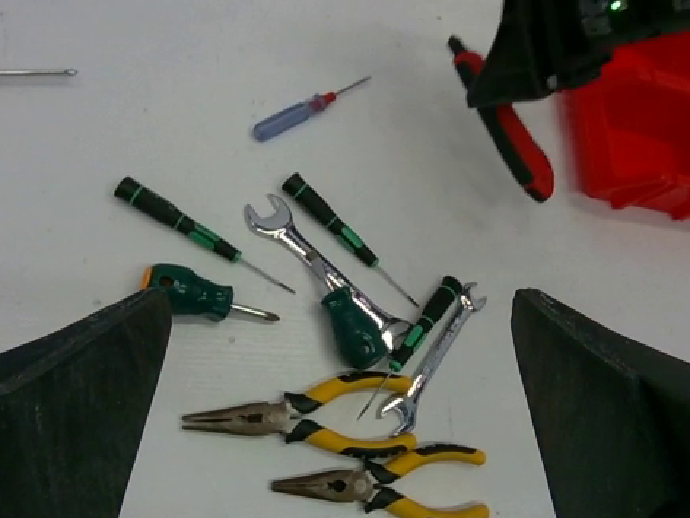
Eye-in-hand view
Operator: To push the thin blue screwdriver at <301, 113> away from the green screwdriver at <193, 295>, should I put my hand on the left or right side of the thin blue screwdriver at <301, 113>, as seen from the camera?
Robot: left
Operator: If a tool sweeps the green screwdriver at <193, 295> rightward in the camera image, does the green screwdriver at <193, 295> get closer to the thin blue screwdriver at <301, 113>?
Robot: yes
